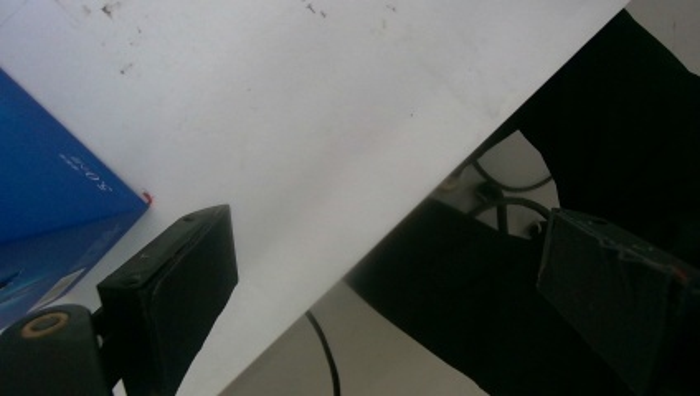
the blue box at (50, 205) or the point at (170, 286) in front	The point at (170, 286)
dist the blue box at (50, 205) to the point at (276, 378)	842 mm
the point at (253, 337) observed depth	285 mm
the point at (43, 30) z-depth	251 mm
